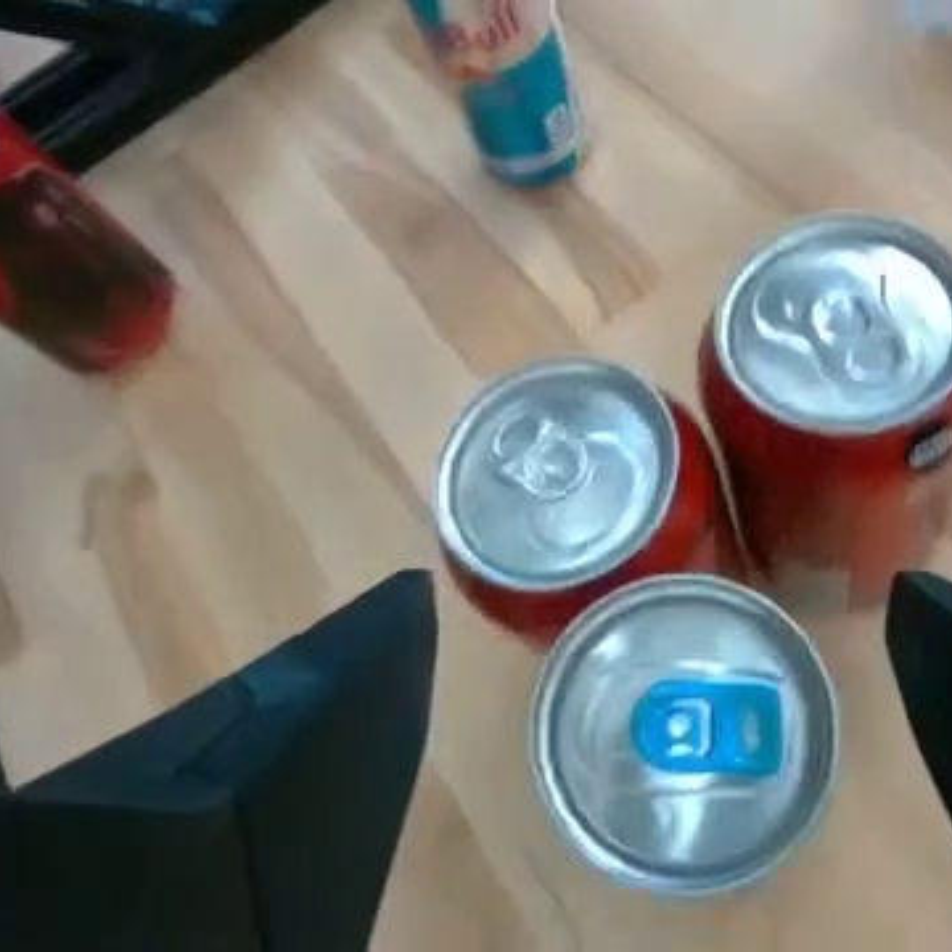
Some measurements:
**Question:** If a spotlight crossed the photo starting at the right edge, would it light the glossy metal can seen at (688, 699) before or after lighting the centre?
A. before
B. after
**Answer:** A

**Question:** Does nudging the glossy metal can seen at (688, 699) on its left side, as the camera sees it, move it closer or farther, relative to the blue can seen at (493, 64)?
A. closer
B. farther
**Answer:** B

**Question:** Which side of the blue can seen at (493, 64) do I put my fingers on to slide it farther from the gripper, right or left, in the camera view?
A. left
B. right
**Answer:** B

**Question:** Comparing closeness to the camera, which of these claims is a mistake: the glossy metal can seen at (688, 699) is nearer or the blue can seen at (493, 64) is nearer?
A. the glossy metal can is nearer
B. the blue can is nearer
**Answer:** B

